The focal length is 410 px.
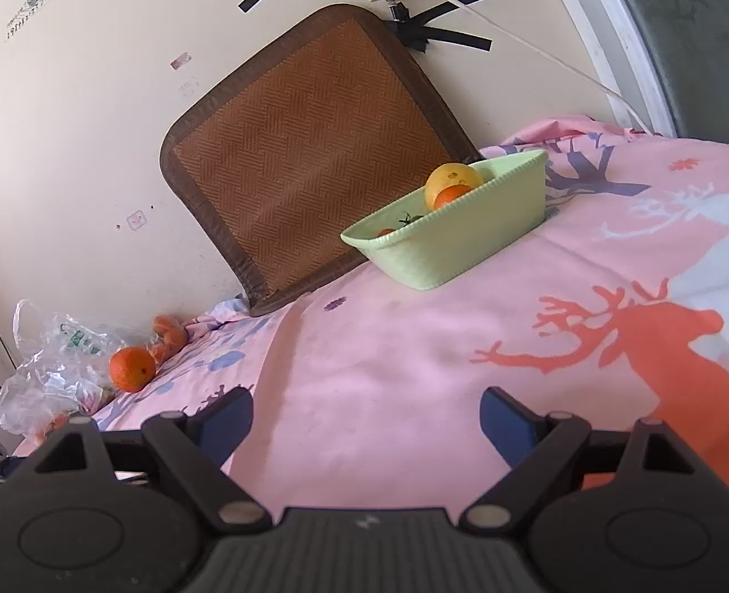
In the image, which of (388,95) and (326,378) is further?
(388,95)

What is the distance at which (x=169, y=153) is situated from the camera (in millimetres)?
558

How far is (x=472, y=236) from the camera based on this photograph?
0.304 m

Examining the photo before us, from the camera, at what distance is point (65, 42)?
48.4cm

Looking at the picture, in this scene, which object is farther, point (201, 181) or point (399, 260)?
point (201, 181)

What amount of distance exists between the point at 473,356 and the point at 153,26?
0.658 metres

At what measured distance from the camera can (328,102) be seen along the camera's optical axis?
20.73 inches

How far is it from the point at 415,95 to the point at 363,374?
1.374ft

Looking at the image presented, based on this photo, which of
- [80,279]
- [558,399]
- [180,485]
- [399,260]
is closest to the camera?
[180,485]

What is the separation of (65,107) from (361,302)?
633 mm

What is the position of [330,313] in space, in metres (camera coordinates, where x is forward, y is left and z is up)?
(0.394, 0.032, -0.015)

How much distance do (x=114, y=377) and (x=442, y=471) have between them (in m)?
0.502

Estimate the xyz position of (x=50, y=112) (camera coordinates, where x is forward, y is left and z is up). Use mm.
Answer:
(530, 555, 325)

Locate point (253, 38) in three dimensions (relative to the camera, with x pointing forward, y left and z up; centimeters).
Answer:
(50.8, 16.0, 37.3)

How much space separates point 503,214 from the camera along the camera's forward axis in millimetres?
306

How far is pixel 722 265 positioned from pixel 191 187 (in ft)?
2.071

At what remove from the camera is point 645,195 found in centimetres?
26.0

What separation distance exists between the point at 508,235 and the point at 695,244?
0.156 metres

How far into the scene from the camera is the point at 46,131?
1.781 ft

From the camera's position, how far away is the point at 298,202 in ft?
1.891

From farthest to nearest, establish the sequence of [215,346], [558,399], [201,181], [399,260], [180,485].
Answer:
[201,181], [215,346], [399,260], [558,399], [180,485]

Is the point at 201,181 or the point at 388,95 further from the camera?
the point at 201,181

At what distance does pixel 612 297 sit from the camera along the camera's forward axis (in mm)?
189
